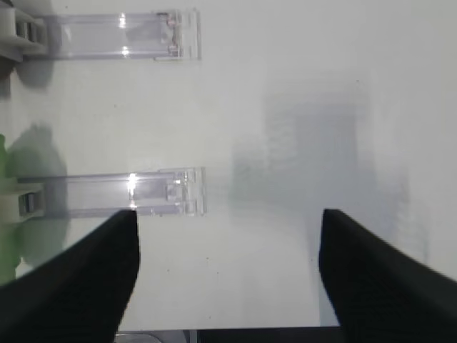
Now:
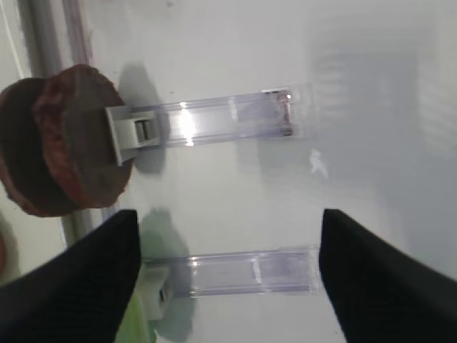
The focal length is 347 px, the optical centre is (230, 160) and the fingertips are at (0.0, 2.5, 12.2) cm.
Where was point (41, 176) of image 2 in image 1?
out of view
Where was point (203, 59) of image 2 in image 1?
out of view
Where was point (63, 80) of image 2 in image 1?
out of view
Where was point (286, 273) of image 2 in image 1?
[164, 195]
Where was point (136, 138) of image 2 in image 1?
[14, 28]
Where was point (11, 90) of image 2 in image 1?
out of view
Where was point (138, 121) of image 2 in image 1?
[23, 20]
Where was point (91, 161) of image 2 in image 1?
out of view
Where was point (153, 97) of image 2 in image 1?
[46, 9]
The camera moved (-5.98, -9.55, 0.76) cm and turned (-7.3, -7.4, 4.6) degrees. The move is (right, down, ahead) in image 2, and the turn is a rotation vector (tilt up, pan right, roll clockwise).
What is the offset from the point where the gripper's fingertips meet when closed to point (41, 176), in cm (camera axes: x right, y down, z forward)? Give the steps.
Same point in image 1: out of view, so can't triangulate
Estimated depth ≈ 21.2 cm
Right of the camera ≈ -11.4 cm
Down from the camera ≈ 0.9 cm
Offset = (right, down, depth) - fingertips = (-11.4, 0.9, 21.2) - (0.0, 2.5, 12.2) = (-11.4, -1.6, 9.0) cm
Is that point where the fingertips would close? no
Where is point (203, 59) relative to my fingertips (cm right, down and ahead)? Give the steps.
Same point in image 1: out of view, so can't triangulate
Estimated depth ≈ 26.1 cm
Right of the camera = (x - centre x) * depth / focal length = (203 - 230) * 26.1 / 347 = -2.0 cm
Down from the camera = (y - centre y) * depth / focal length = (59 - 160) * 26.1 / 347 = -7.6 cm
Offset = (right, down, depth) - fingertips = (-2.0, -7.6, 26.1) - (0.0, 2.5, 12.2) = (-2.0, -10.1, 13.9) cm
Is that point where the fingertips would close? no
